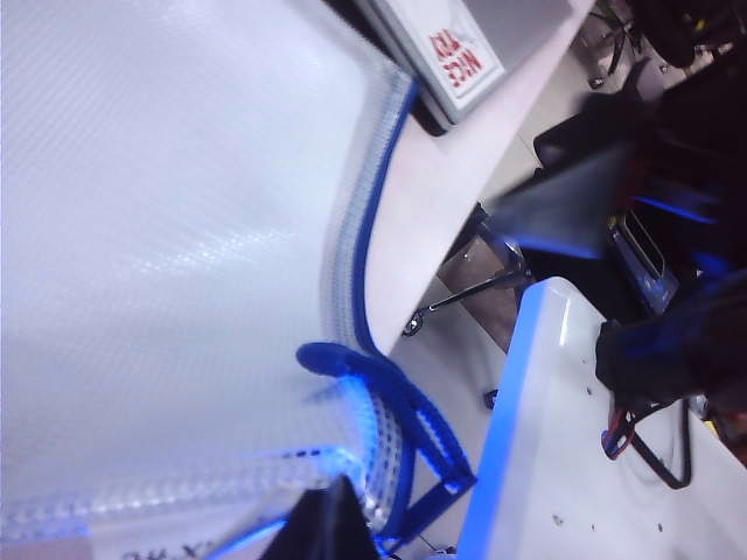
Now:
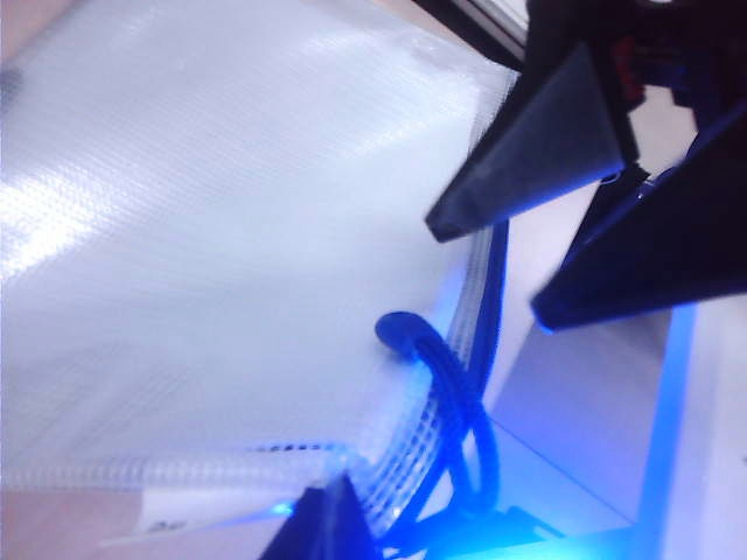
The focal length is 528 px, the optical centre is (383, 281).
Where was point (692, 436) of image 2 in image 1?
[512, 491]
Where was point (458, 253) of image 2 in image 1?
[318, 276]
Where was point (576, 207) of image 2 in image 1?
[440, 245]
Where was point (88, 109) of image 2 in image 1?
out of view
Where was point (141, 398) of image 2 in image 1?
out of view
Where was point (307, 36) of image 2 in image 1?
out of view
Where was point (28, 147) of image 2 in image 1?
out of view
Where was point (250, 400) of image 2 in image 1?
[14, 441]
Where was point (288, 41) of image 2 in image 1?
out of view
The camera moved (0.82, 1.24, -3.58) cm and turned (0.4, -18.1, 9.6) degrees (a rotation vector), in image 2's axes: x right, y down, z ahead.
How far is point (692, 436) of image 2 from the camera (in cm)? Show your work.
In image 1: (512, 491)
Lens distortion: small
With the camera's turn undone = (512, 491) rotated by (-0.4, 18.1, -9.6) degrees = (753, 485)
Parallax in x = 753 − 692 = 61 px
Pixels from centre = 753 − 383 = 370 px
Depth = (focal length × move right − pixels from centre × move ahead) / parallax = (528 × 0.82 − 370 × (-3.58)) / 61 = (432.96 − (-1324.6)) / 61 = 1757.56 / 61 = 28.8 cm
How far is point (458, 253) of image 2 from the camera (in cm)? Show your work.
In image 1: (318, 276)
Lens distortion: small
With the camera's turn undone = (318, 276) rotated by (-0.4, 18.1, -9.6) degrees = (486, 277)
Parallax in x = 486 − 458 = 28 px
Pixels from centre = 486 − 383 = 103 px
Depth = (focal length × move right − pixels from centre × move ahead) / parallax = (528 × 0.82 − 103 × (-3.58)) / 28 = (432.96 − (-368.74)) / 28 = 801.7 / 28 = 28.6 cm
